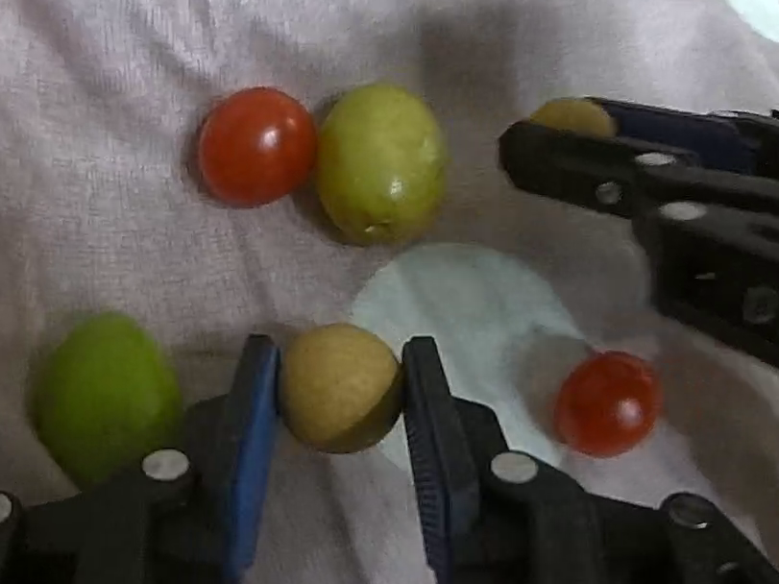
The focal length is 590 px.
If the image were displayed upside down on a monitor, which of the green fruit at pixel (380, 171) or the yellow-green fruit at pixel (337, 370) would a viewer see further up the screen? The yellow-green fruit
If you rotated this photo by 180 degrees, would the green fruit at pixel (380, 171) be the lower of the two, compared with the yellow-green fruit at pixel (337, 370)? Yes
